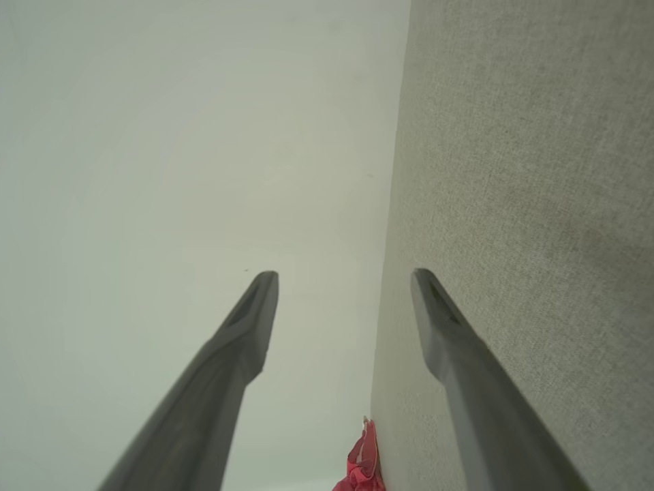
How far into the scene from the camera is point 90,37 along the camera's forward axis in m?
0.471

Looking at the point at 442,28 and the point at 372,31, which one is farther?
the point at 372,31

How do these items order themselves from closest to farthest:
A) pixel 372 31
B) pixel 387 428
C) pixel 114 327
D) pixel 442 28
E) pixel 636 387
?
pixel 636 387, pixel 442 28, pixel 387 428, pixel 372 31, pixel 114 327

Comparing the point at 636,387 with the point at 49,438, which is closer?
the point at 636,387

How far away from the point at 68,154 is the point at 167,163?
0.448 ft

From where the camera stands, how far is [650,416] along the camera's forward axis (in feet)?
0.324

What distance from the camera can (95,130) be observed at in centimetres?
51.0

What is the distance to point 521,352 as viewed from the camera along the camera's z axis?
161 mm

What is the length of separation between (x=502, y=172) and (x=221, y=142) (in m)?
0.455

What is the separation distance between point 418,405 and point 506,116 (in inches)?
10.23

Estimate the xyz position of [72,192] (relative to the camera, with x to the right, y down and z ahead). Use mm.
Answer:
(-380, -79, 531)

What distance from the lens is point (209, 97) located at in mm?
515

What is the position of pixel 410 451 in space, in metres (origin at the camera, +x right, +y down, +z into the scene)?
(0.090, 0.222, 0.333)

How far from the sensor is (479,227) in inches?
7.74

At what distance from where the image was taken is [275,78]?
1.706ft

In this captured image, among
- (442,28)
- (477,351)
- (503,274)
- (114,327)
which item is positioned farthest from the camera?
(114,327)

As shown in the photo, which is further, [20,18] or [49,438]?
[49,438]

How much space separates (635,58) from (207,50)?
52.6 centimetres

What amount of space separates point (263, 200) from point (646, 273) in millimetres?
512

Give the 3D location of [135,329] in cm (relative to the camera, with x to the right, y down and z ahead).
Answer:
(-33.7, 14.8, 60.4)

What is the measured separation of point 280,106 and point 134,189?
0.257 m

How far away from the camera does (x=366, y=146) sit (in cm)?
54.6

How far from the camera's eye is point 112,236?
55.6 cm
